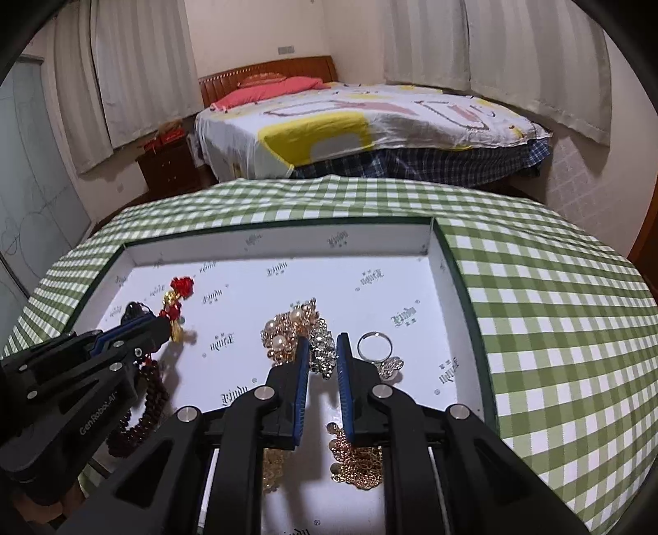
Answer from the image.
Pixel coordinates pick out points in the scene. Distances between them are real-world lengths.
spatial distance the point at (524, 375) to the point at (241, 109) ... 1.757 m
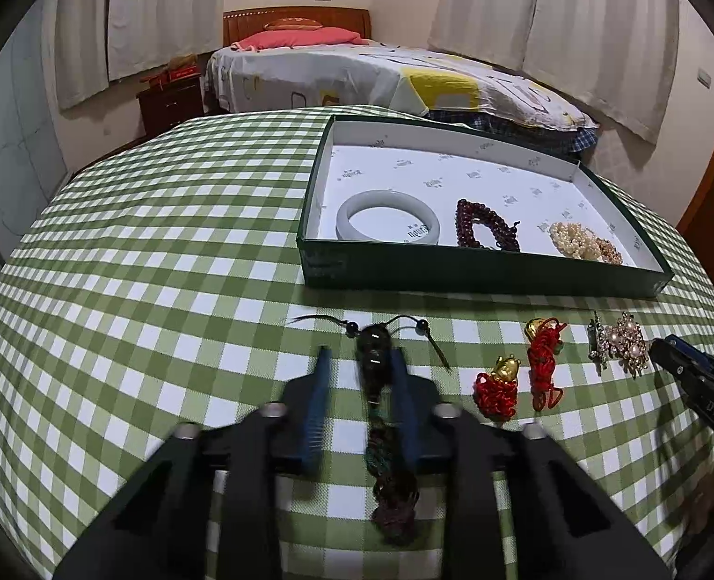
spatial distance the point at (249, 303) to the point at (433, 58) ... 1.368 m
